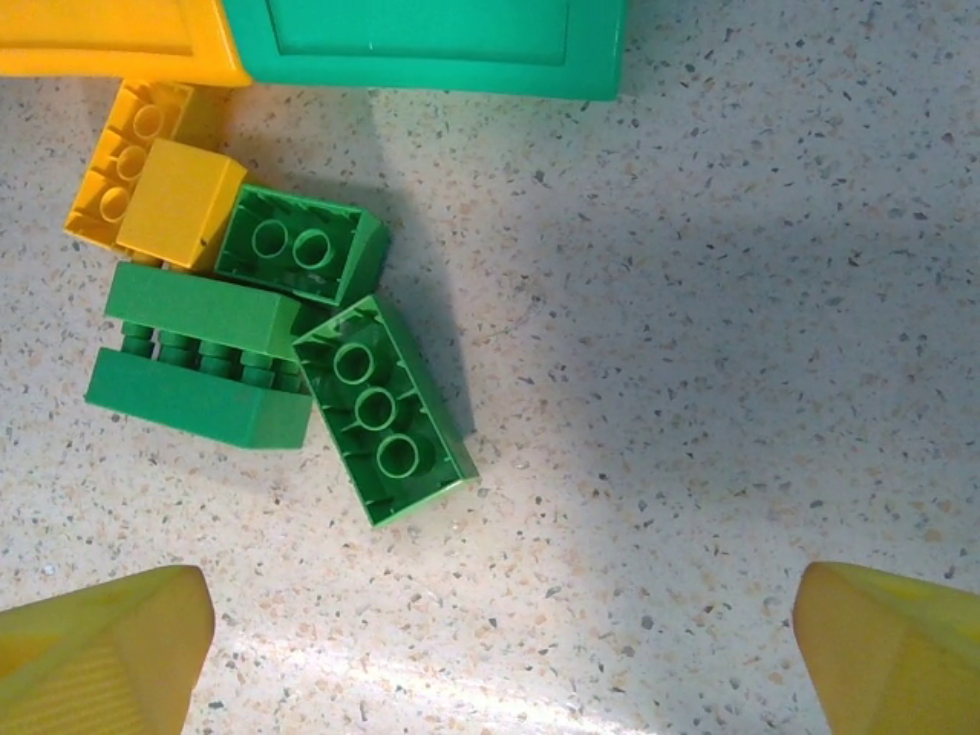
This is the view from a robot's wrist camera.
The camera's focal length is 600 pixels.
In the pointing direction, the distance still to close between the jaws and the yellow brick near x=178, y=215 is 12.7 centimeters.
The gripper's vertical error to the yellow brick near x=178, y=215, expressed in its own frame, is 3.3 centimeters up.
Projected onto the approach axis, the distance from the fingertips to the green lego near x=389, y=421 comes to 8.6 centimeters.
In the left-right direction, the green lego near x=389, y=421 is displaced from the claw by 3.2 centimeters to the left.
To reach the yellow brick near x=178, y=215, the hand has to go left.
